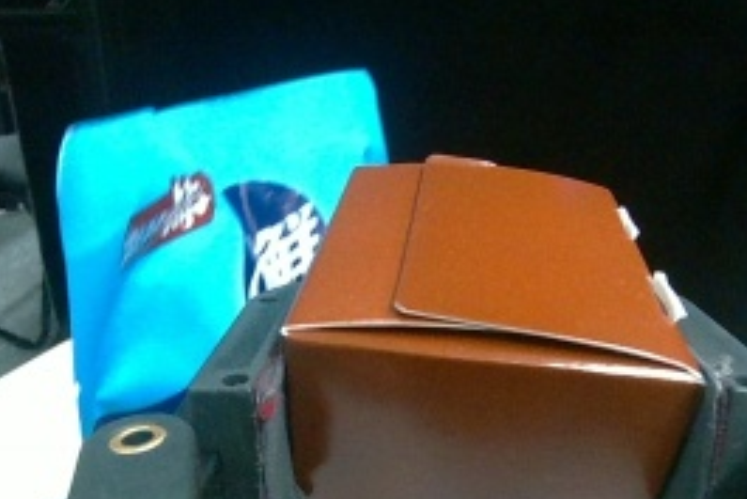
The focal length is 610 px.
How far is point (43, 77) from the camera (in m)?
1.167
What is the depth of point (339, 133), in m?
0.204
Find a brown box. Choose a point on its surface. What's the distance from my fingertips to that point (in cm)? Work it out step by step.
Where the fingertips would meet: pixel (458, 351), depth: about 11.4 cm
Brown box: pixel (494, 376), depth: about 7.6 cm
Ahead = object depth - fingertip depth = 7.6 - 11.4 = -3.8 cm
Right of the fingertips: about 0.1 cm
Down from the fingertips: about 0.1 cm
Total distance = sqrt(ahead^2 + right^2 + down^2) = sqrt((-3.8)^2 + 0.1^2 + 0.1^2) = 3.8 cm
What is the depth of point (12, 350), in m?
1.521
